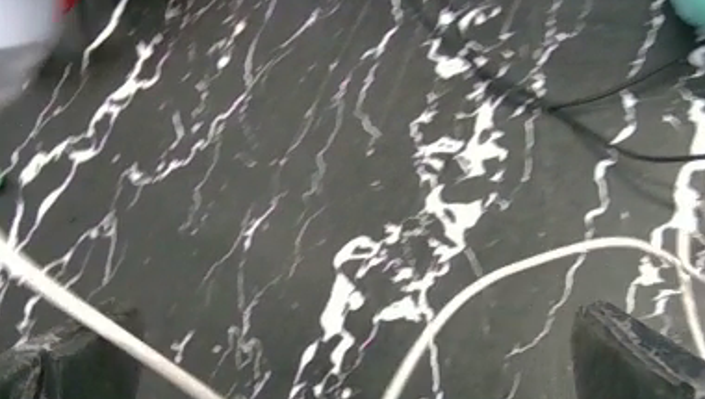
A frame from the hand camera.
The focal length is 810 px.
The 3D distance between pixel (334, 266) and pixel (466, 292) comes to 7 cm.
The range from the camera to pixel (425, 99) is 41 cm.
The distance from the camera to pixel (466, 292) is 36 cm.
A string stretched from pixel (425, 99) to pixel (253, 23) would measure 12 cm.
